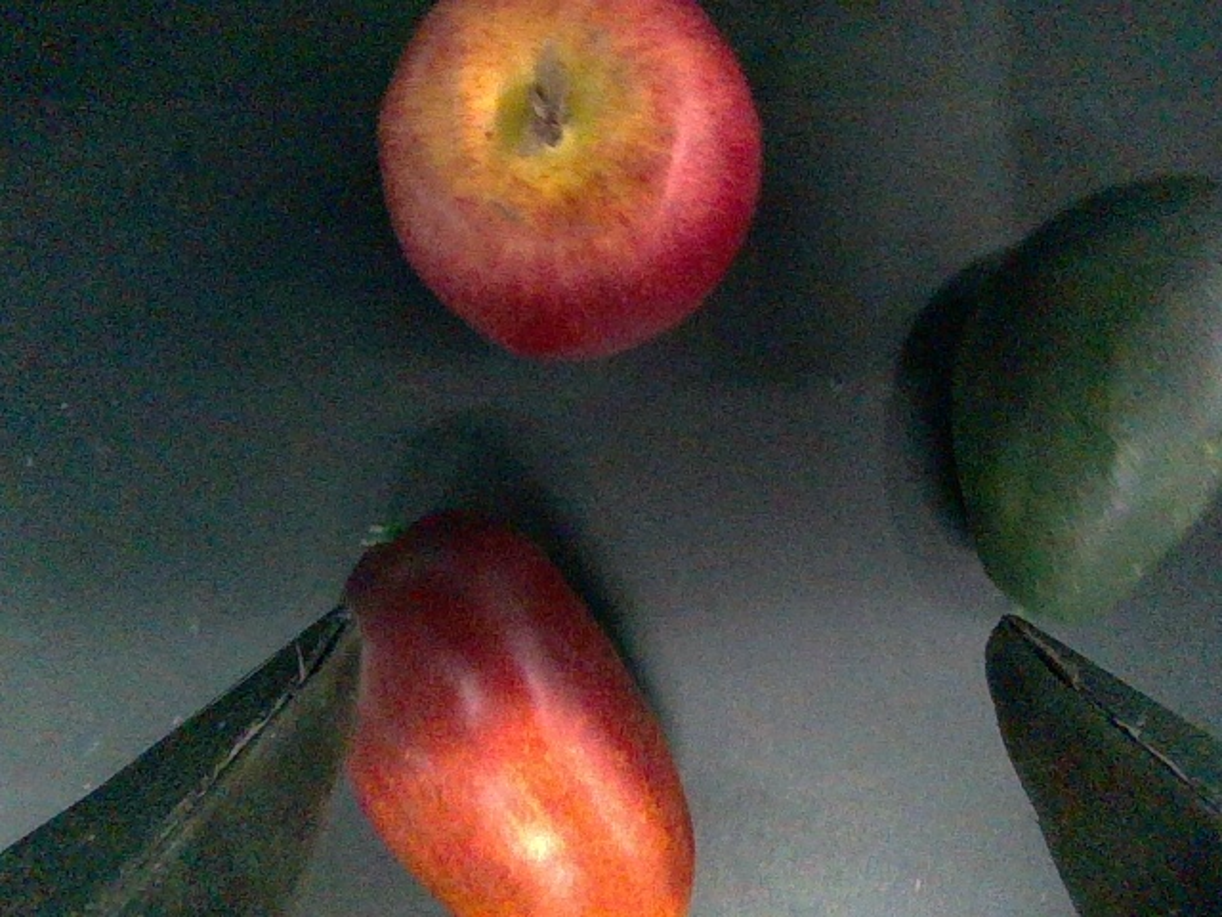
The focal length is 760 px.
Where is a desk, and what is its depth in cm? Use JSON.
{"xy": [170, 381], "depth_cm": 20.1}
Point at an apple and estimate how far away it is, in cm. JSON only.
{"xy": [571, 169], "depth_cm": 13.2}
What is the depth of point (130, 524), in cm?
20.2
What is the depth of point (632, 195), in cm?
13.4
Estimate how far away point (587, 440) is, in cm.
19.9
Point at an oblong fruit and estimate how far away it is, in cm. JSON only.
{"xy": [516, 746], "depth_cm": 14.9}
